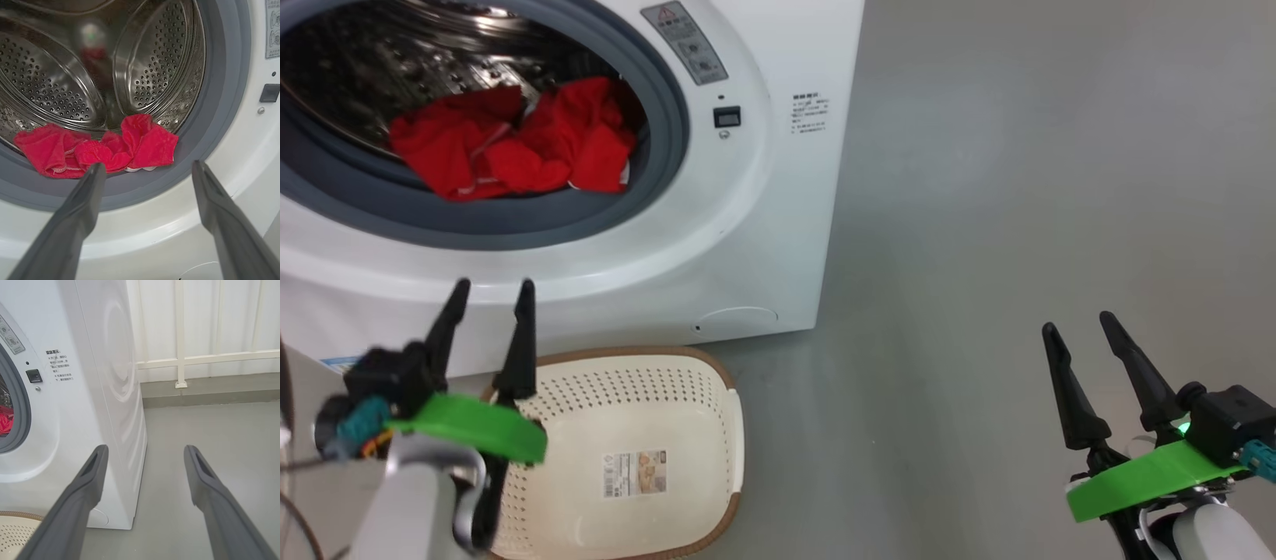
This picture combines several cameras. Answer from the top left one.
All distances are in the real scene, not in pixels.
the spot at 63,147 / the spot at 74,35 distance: 11.6in
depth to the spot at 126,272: 16.8in
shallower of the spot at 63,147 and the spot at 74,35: the spot at 63,147
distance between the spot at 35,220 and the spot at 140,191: 6.2in
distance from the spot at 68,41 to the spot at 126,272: 20.2in
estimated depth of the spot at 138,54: 21.2in
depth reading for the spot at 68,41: 20.0in
